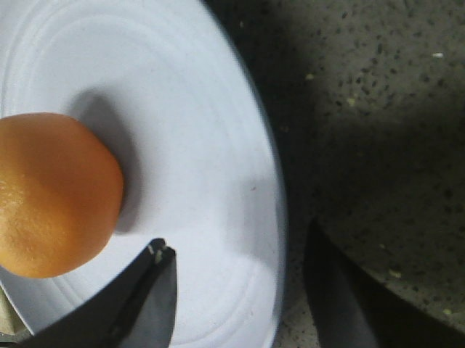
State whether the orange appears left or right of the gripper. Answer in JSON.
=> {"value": "left"}
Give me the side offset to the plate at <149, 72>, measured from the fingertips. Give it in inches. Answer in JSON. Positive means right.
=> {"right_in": -1.6}
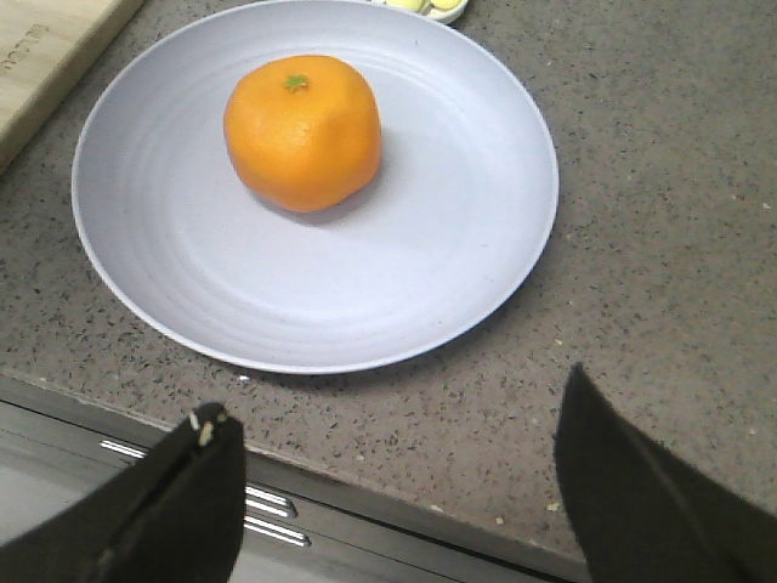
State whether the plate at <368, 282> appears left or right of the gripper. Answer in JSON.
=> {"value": "left"}
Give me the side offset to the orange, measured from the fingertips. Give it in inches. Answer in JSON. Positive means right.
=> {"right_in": -1.6}
